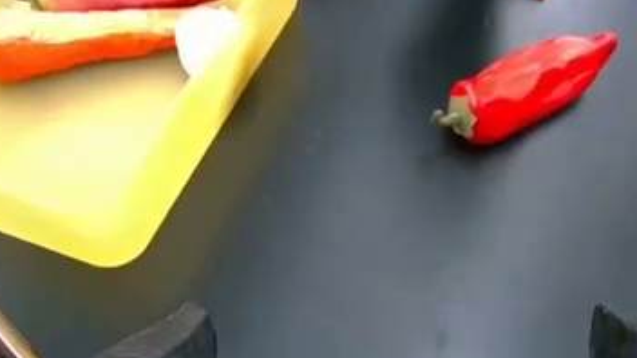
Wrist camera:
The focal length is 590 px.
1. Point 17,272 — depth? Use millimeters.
294 millimeters
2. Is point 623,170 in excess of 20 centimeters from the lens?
Yes
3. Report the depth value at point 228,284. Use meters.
0.294 meters
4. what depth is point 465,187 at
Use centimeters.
33.4 centimeters
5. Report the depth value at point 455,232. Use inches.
12.4 inches
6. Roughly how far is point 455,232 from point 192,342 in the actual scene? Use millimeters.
243 millimeters
